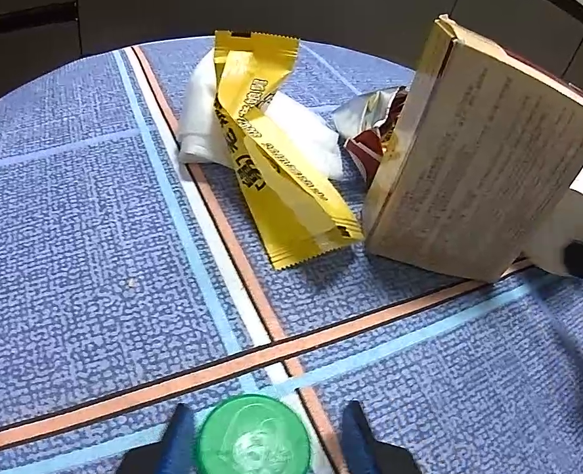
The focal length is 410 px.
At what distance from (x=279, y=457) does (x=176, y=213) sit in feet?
0.379

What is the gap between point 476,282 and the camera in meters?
0.190

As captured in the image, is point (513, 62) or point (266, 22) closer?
point (513, 62)

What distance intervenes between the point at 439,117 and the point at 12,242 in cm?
18.3

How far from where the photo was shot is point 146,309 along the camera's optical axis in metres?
0.144

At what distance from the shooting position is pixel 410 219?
0.167 metres

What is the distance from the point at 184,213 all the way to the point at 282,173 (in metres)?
0.050

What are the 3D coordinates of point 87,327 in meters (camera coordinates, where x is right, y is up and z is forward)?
(-0.076, -0.031, 0.133)

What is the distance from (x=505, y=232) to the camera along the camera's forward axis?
165 millimetres

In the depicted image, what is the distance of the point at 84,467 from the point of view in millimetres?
99

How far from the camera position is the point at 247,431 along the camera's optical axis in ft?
0.370

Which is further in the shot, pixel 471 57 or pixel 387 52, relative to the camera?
pixel 387 52

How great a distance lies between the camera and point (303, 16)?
2.148 ft

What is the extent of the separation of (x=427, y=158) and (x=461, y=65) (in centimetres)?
4.0

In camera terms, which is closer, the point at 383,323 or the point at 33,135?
the point at 383,323

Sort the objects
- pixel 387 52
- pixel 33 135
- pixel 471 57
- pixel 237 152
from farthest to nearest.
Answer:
pixel 387 52
pixel 33 135
pixel 237 152
pixel 471 57

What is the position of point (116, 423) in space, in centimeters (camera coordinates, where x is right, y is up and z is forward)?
(-5.7, -5.9, 11.2)

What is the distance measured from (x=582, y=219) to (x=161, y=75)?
0.923 feet

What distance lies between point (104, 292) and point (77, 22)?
2.270 ft

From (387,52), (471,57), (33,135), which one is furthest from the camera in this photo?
(387,52)

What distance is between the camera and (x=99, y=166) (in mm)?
194

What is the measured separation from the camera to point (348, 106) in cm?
22.7

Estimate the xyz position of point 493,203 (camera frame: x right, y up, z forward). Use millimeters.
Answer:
(84, 17, 155)
